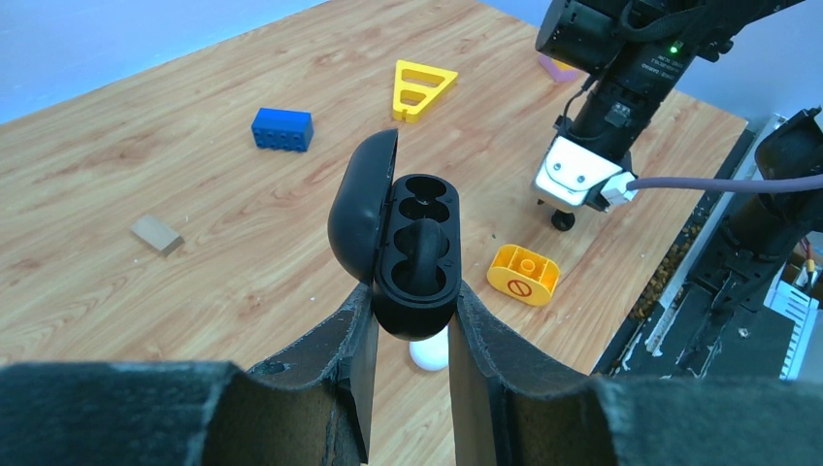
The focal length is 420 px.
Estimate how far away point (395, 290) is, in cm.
10.6
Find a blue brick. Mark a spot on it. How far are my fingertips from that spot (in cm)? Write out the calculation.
Where the fingertips would meet: pixel (415, 286), depth ~ 14.9 cm
Blue brick: pixel (281, 126), depth ~ 50.1 cm
Forward = object depth - fingertip depth = 50.1 - 14.9 = 35.2 cm
Right of the fingertips ~ -16.3 cm
Down from the fingertips ~ -15.0 cm
Straight-line distance = sqrt(forward**2 + right**2 + down**2) = sqrt(35.2**2 + (-16.3)**2 + (-15.0)**2) = 41.6 cm
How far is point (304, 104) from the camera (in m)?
0.582
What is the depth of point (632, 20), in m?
0.309
